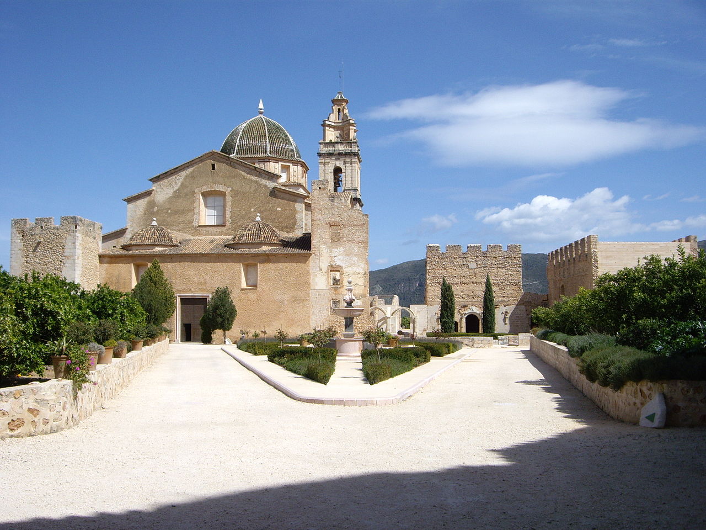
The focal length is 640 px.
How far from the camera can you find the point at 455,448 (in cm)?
697

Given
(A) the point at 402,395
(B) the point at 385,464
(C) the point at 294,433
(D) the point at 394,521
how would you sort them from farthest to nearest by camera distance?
(A) the point at 402,395, (C) the point at 294,433, (B) the point at 385,464, (D) the point at 394,521

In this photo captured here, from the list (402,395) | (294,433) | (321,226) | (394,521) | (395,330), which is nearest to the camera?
(394,521)

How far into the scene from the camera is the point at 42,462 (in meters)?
6.43

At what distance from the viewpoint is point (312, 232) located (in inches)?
1081

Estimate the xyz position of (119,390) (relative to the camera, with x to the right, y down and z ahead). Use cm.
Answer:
(-427, 230, 1173)

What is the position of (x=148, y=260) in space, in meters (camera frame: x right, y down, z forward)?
(-9.07, -0.18, 28.34)

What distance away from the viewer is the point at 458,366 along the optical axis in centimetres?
1812

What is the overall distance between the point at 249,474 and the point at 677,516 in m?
3.55

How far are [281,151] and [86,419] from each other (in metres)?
30.1

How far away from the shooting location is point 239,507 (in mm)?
4953

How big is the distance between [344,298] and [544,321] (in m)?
10.1

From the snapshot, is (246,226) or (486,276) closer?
(246,226)

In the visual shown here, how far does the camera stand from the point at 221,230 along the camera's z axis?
3002 centimetres

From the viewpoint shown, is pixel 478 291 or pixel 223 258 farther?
pixel 478 291

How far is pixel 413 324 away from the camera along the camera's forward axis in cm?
3341

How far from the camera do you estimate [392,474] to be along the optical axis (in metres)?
5.89

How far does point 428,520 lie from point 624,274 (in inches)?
404

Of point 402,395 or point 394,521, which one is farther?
point 402,395

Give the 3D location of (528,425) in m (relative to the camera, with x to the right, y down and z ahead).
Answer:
(2.26, 2.07, 8.26)

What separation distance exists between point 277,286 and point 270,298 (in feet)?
2.05

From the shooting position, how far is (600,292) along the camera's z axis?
46.1 ft

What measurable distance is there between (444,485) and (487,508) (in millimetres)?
704
